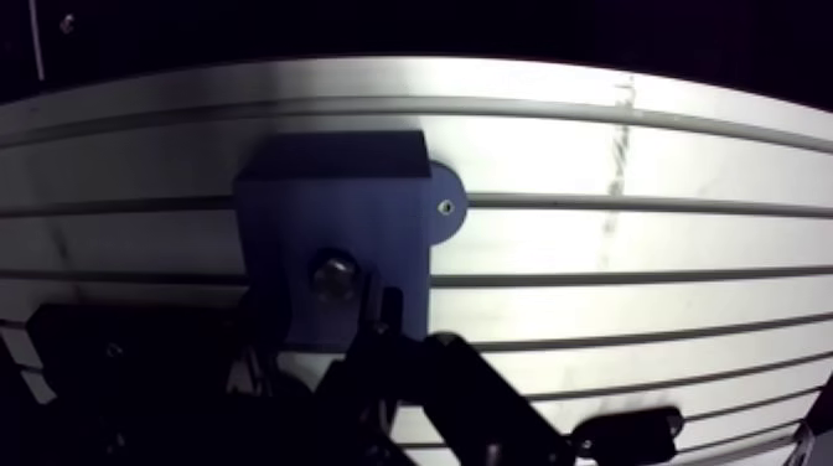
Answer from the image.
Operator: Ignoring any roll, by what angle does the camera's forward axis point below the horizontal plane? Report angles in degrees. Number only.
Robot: 64
